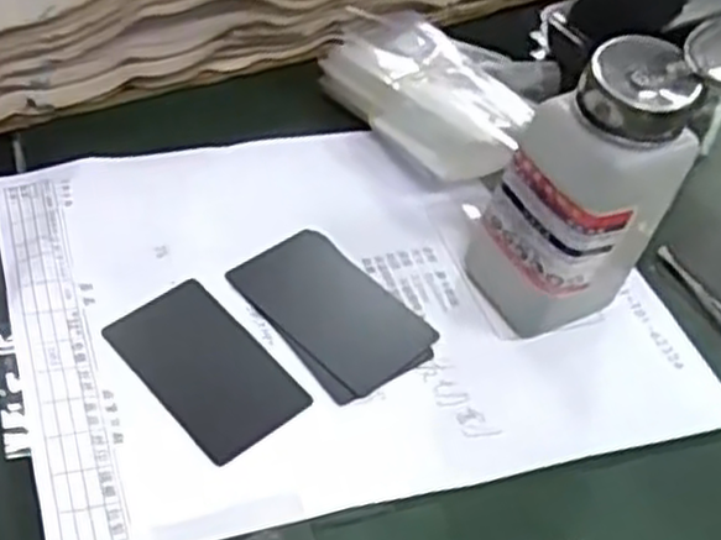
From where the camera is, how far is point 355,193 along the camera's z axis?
1.547 feet

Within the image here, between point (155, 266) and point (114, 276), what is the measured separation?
0.021 metres

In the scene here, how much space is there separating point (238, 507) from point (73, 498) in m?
0.064

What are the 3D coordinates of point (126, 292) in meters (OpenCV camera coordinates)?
(-0.105, 0.010, 0.400)

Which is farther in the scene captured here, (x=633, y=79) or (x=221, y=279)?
(x=221, y=279)

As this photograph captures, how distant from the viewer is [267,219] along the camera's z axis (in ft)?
1.468

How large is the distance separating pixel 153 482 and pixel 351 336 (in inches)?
4.43

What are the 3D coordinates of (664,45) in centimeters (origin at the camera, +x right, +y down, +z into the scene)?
(10.9, -8.3, 37.1)

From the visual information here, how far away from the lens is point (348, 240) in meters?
0.451

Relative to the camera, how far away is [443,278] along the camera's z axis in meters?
0.446

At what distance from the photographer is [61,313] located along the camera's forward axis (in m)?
0.386

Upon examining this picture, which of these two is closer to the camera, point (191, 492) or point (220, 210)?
point (191, 492)

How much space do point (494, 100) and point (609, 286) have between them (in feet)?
0.378

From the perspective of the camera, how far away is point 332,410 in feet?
1.273

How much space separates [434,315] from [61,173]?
0.628 feet

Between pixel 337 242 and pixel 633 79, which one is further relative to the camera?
pixel 337 242

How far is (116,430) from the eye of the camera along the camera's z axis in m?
0.358

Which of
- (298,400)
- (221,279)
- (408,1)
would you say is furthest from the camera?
(408,1)

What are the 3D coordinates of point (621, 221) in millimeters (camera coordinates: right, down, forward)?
(98, -18, 383)

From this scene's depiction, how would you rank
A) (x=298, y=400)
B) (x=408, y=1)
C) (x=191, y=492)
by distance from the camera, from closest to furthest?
(x=191, y=492) < (x=298, y=400) < (x=408, y=1)

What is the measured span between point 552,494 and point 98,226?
22.8 cm

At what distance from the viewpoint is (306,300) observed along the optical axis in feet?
1.387

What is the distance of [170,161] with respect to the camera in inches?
18.12
